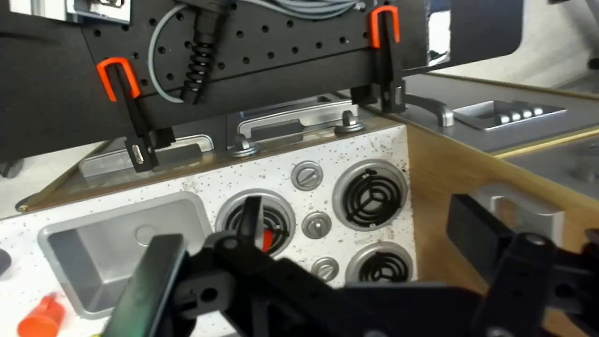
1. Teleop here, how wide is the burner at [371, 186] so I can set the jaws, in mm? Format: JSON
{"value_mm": 127}
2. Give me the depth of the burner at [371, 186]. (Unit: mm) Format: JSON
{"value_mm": 552}
